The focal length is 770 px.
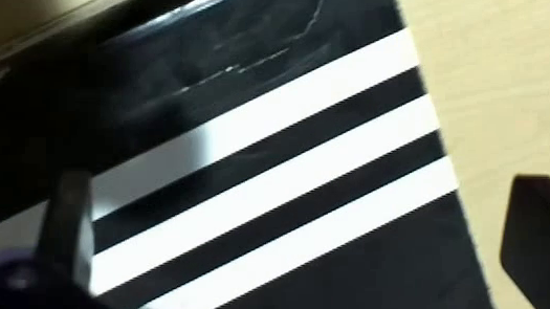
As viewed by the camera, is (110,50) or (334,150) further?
(334,150)

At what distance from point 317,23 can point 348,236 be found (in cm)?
11.8

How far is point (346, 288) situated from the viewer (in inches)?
17.05

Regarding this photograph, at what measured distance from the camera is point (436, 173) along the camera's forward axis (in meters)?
0.424

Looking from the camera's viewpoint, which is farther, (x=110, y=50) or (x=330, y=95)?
(x=330, y=95)

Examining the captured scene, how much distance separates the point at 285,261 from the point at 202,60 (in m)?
0.120

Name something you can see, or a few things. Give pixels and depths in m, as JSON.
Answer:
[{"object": "lid", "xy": [236, 174], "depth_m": 0.385}]

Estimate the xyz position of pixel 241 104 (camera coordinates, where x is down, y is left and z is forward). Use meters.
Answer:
(-0.024, 0.017, 0.373)

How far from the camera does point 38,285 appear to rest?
110 mm

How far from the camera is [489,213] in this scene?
60.1 centimetres

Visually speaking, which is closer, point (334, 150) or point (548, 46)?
point (334, 150)

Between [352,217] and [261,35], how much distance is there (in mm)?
114

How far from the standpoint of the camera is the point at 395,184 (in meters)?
0.419

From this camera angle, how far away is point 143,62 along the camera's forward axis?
34.8cm

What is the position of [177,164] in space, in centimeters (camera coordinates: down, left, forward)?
(0.5, 4.8, 37.1)

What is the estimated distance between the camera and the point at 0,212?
1.140 ft

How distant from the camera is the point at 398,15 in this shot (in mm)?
383

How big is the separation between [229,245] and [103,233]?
0.219 feet
